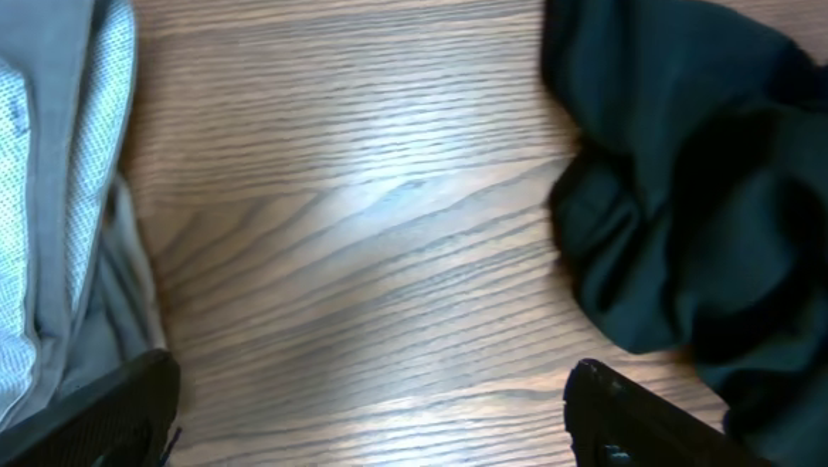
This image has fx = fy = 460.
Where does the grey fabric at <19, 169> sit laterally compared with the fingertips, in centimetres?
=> 11.5 centimetres to the left
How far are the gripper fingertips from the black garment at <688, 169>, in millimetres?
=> 202 millimetres
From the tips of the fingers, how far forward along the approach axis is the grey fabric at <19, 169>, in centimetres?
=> 6.8 centimetres
